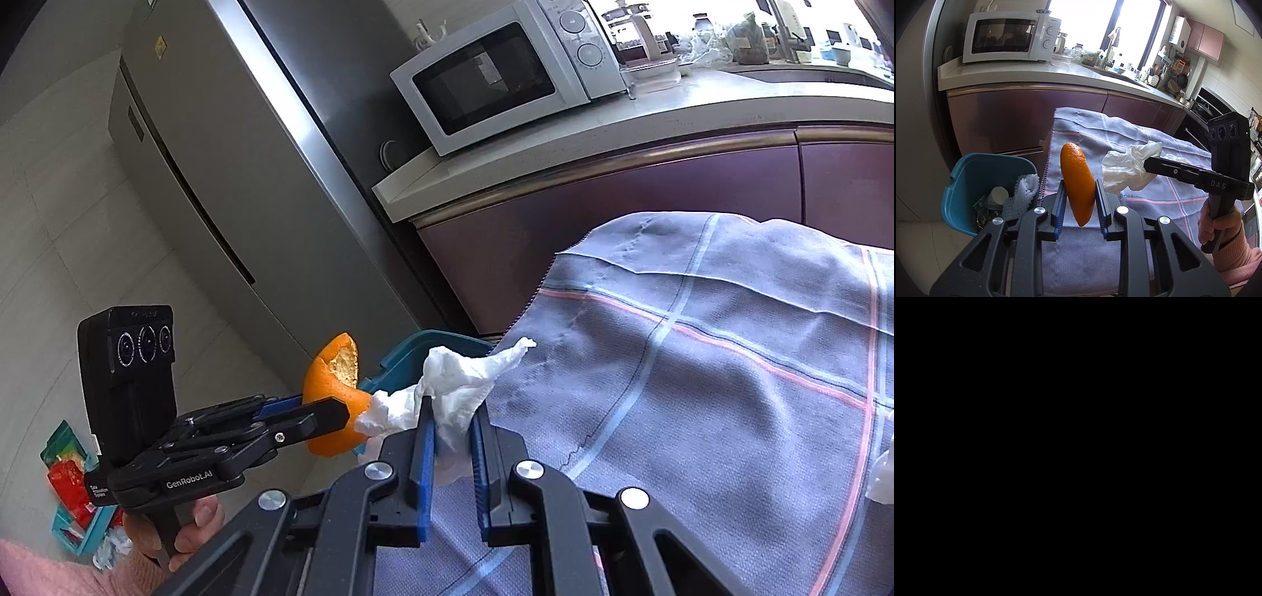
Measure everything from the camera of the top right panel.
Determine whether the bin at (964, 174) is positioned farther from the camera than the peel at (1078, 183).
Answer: Yes.
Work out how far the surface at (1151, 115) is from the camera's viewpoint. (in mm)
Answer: About 1069 mm.
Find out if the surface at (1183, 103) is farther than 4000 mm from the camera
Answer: No.
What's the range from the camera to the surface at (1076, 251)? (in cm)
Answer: Roughly 14.1 cm.
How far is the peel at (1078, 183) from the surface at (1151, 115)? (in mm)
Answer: ~1178 mm
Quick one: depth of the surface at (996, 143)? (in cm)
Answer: The depth is 53.8 cm.
